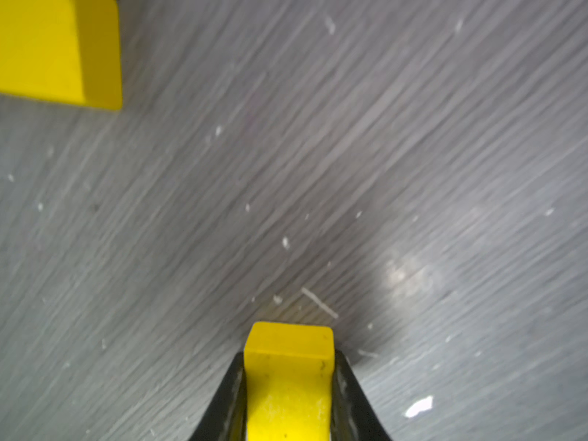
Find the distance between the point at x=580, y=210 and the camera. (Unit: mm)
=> 72 mm
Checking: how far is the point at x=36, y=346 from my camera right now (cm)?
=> 11.4 cm
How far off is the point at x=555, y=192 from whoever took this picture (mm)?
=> 71 mm
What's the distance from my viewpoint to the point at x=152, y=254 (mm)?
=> 94 mm
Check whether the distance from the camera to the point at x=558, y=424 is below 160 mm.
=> yep
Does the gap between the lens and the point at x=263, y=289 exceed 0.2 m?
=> nope
